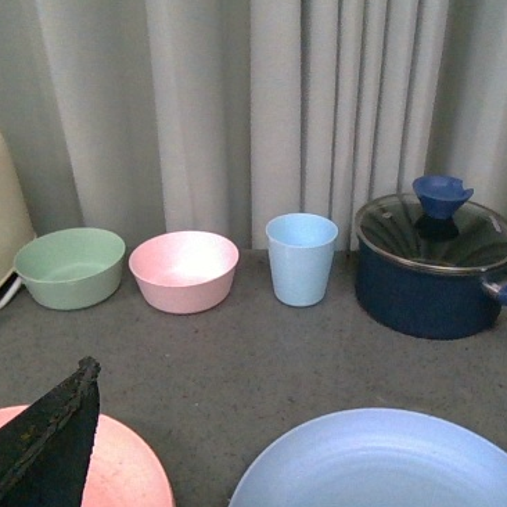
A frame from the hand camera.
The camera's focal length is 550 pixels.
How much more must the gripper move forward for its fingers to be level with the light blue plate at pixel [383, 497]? 17.9 centimeters in the pointing direction.
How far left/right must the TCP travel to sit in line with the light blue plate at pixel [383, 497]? Looks like 6.7 centimeters right.
